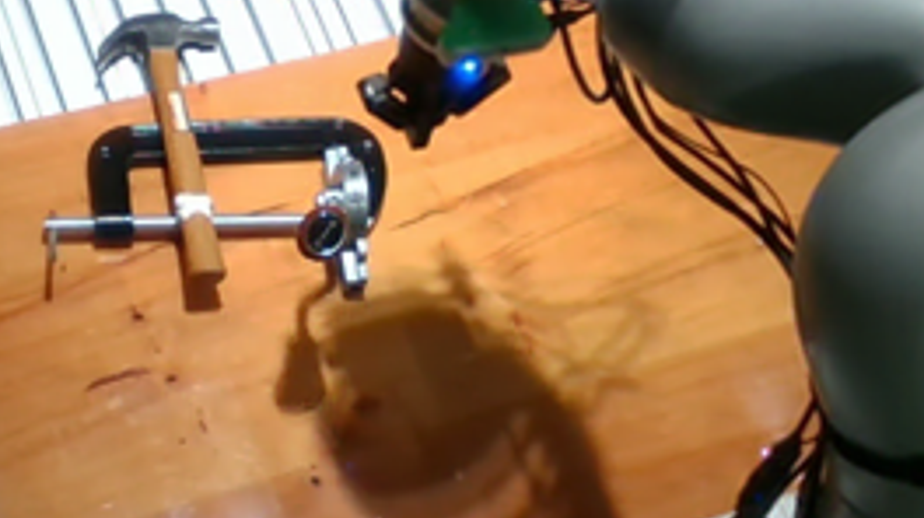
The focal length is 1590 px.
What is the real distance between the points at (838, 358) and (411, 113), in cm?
57.3
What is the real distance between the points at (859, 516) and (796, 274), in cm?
17.3
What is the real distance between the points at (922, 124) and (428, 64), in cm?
49.0
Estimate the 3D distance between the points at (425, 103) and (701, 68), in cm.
42.2
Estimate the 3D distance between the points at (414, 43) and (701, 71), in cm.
36.7
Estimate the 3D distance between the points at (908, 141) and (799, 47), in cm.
10.2
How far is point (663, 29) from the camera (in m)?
0.865
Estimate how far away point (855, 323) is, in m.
0.754
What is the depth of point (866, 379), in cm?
77.4
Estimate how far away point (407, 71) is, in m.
1.220
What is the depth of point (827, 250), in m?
0.757
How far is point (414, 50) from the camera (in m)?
1.189
